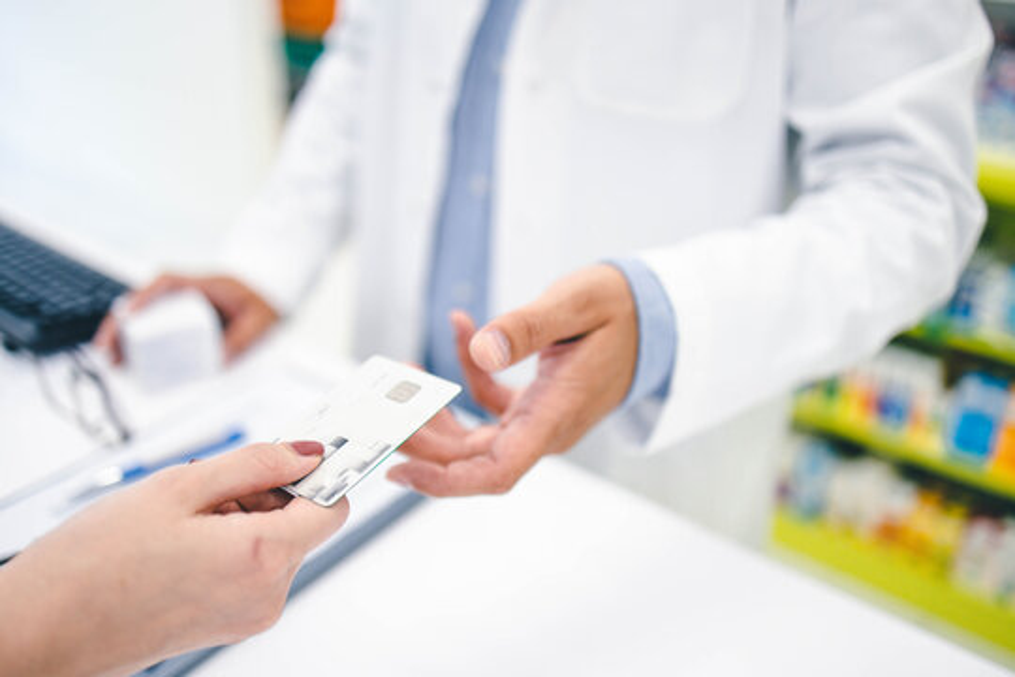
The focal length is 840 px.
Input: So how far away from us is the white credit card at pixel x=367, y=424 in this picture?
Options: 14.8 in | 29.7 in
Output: 14.8 in
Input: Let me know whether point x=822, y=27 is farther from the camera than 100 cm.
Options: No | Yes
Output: No
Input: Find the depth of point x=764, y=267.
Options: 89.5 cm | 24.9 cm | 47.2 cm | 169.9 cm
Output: 47.2 cm
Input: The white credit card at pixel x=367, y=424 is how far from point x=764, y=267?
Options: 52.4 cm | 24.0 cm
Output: 24.0 cm
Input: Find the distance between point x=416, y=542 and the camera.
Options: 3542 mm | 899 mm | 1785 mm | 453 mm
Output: 453 mm
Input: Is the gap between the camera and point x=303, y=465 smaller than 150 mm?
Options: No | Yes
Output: No
